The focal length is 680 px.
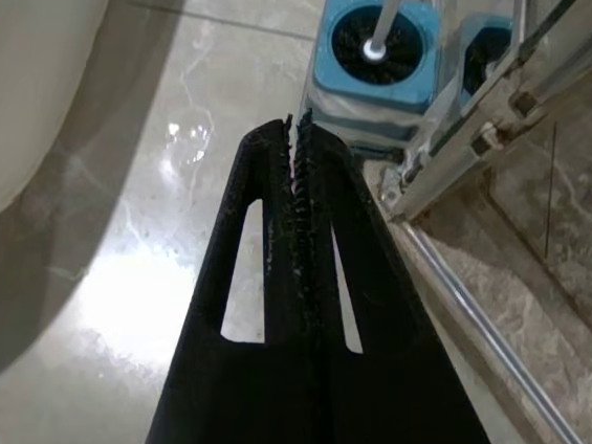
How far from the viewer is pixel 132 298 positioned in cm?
67.0

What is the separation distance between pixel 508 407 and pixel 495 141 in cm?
32.7

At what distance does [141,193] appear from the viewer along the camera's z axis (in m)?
0.695

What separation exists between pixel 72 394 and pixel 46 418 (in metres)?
0.032

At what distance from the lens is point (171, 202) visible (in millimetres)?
697

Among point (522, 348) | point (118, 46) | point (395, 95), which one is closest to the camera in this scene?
point (395, 95)

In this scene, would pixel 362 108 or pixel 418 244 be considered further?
pixel 418 244

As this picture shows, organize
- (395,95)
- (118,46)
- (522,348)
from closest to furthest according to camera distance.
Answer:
(395,95) → (522,348) → (118,46)

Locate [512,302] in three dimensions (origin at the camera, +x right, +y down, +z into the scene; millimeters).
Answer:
(201, 75, 667)

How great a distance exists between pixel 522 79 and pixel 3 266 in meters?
0.515

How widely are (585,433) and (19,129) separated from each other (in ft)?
1.954

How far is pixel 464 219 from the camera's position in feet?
2.241

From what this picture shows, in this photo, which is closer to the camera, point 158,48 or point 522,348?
point 522,348

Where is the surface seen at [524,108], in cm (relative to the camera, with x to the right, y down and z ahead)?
(13.2, -6.7, 40.7)

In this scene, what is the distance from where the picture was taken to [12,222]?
2.191 feet

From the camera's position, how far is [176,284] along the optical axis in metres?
0.678

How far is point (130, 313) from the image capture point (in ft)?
2.186

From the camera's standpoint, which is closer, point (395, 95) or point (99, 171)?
point (395, 95)

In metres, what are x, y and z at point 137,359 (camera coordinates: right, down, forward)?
(-0.157, 0.135, 0.657)

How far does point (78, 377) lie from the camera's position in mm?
644

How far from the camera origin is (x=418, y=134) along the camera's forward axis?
611 mm

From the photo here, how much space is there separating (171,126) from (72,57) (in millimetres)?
127

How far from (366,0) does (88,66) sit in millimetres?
317
